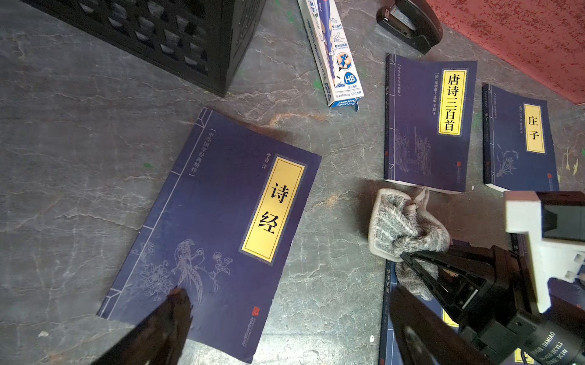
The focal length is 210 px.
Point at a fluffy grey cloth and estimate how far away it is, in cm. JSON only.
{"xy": [405, 224], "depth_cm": 23.5}
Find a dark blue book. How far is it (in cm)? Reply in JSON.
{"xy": [218, 220], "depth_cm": 19.2}
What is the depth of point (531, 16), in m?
0.375
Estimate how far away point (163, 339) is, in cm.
7.6
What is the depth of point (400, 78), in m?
0.309
